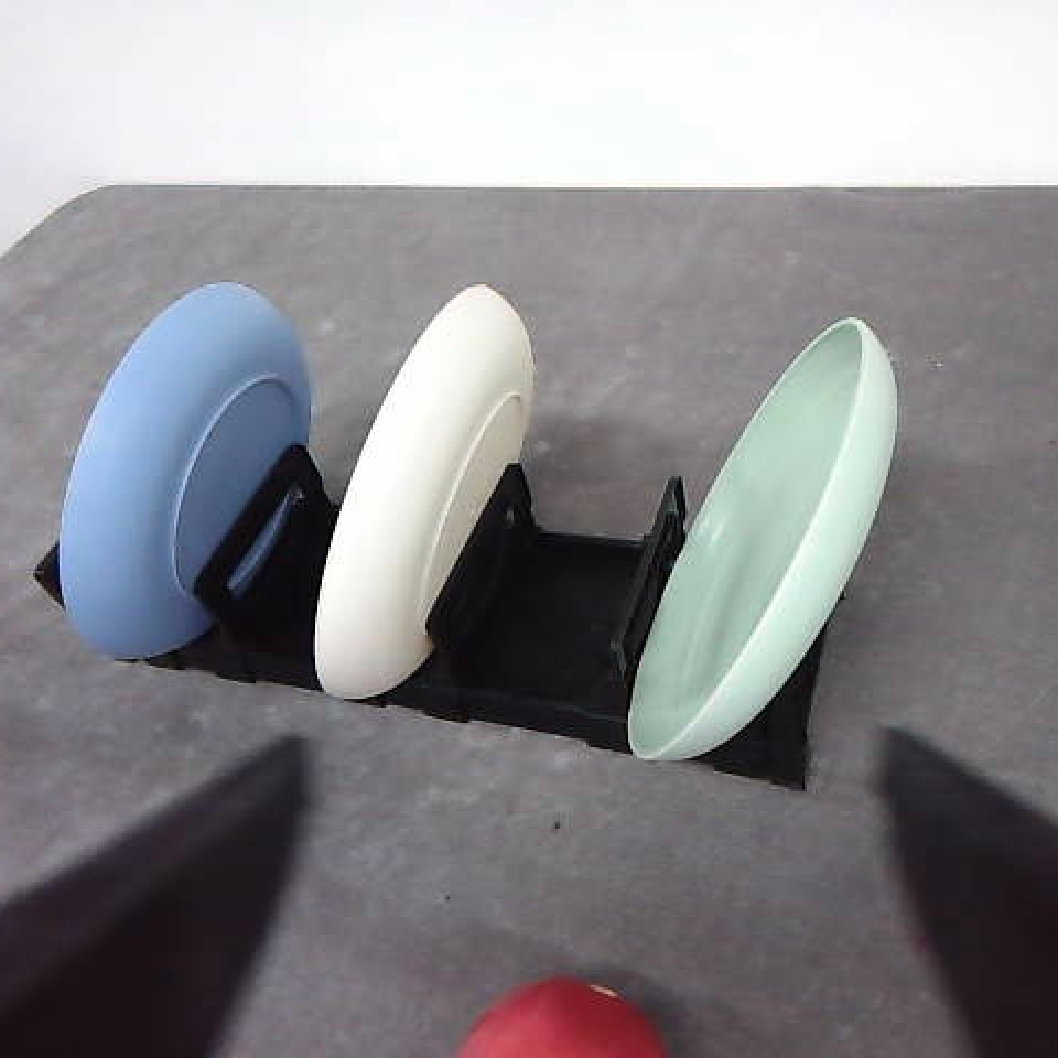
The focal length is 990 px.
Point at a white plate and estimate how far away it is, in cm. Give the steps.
Location: (448, 430)
Edge pixels: (331, 690), (508, 306)
Apparent size = √((508 − 331)² + (690 − 306)²) = 423 px
Physical size ≈ 18.1 cm
Distance from the camera = focal length × physical size / apparent size = 990 × 18.1 / 423 = 42.4 cm
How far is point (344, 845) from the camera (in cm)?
10.0
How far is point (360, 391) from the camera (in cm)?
69.9
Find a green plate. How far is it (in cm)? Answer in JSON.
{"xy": [801, 446], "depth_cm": 46.0}
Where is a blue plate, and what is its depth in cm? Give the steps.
Location: (203, 402)
Edge pixels: (86, 640), (264, 301)
Apparent size = √((264 − 86)² + (640 − 301)²) = 383 px
Physical size ≈ 18.3 cm
Distance from the camera = focal length × physical size / apparent size = 990 × 18.3 / 383 = 47.3 cm
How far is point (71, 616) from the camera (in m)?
0.451
